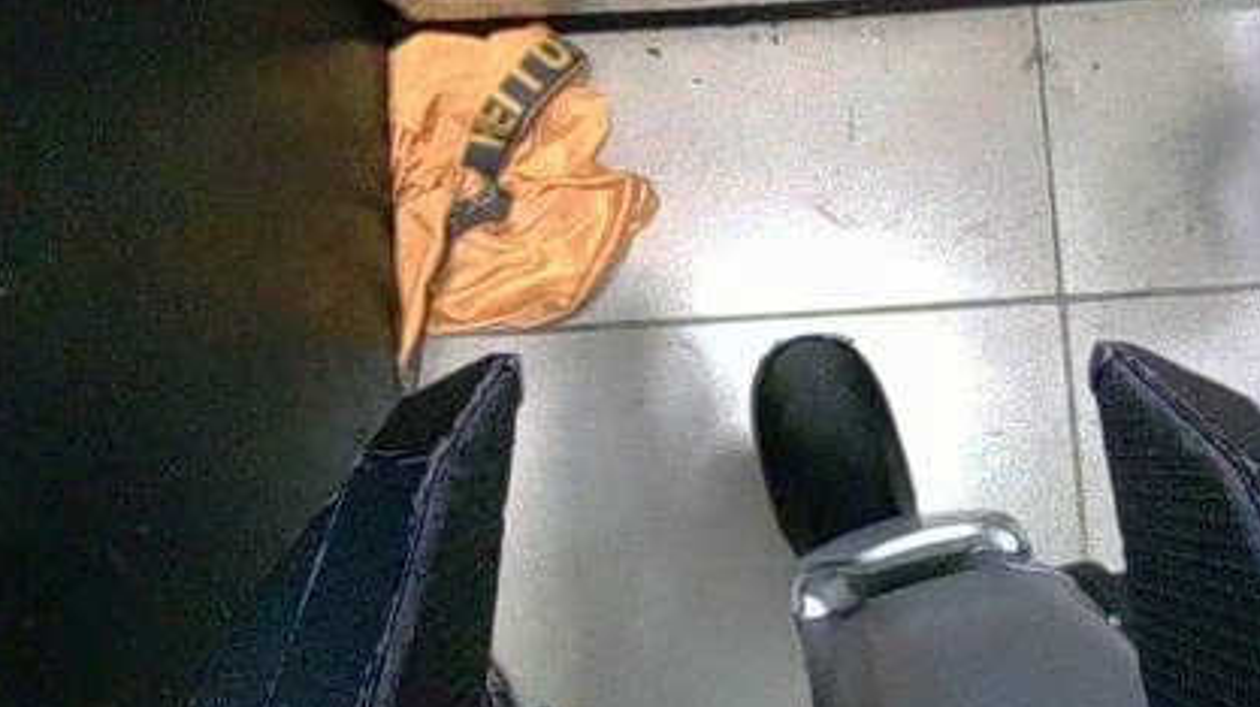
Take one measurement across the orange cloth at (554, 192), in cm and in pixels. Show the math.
Actual size ≈ 13.3 cm
Edges: (393, 199), (652, 188)
Apparent size = √((652 − 393)² + (199 − 188)²) = 259 px
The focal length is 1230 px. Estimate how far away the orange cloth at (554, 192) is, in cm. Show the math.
Depth = focal length × actual size / apparent size = 1230 × 13.3 / 259 = 63.2 cm
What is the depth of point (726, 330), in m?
0.646
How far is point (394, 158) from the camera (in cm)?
62.6
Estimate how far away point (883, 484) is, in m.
0.604
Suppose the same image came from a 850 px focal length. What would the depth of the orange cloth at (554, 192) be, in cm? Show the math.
Depth = focal length × actual size / apparent size = 850 × 13.3 / 259 = 43.6 cm
